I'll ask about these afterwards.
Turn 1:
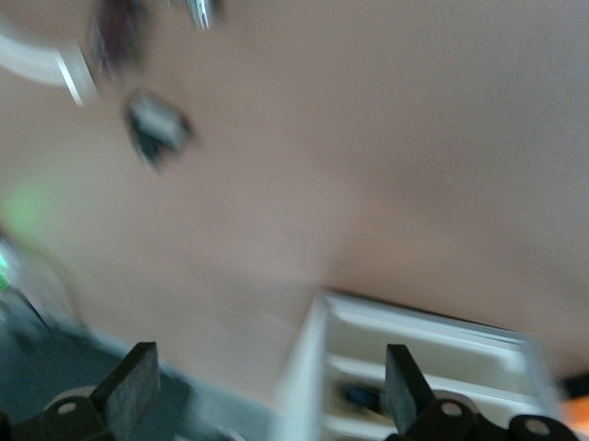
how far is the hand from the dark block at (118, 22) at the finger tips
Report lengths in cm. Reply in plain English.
The gap is 26.6 centimetres.
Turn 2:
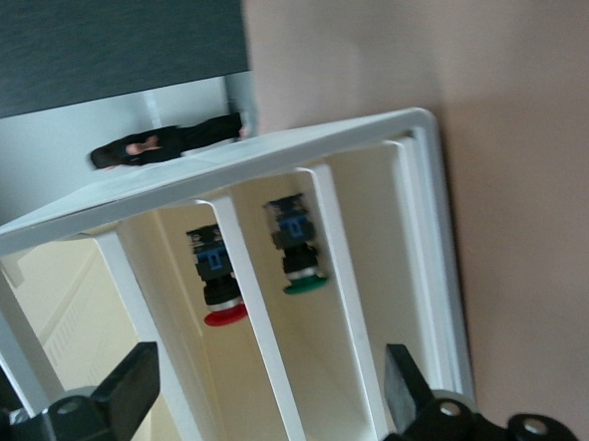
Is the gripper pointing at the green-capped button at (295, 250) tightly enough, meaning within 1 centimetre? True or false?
false
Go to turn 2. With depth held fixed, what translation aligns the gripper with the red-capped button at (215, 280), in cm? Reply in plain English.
5.2 centimetres left and 0.4 centimetres up, roughly.
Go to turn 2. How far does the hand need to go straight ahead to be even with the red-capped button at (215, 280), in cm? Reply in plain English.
13.3 centimetres along the approach axis.
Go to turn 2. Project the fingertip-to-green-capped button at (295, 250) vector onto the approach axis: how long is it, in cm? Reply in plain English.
15.0 centimetres forward.
